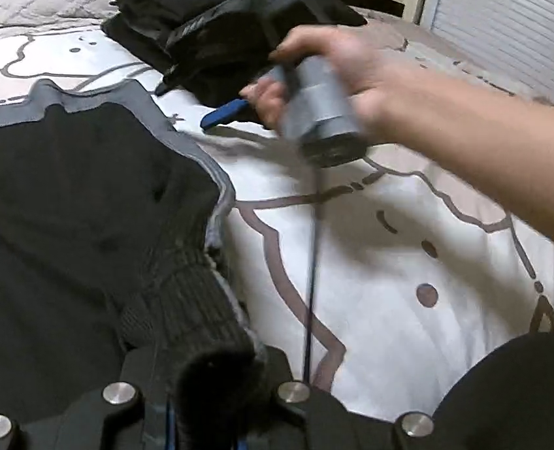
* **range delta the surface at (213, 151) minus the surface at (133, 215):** 101 millimetres.
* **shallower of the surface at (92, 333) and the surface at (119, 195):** The surface at (92, 333).
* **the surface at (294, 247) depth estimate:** 290 millimetres.
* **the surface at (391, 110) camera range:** 211 millimetres.
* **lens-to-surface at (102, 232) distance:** 257 millimetres.
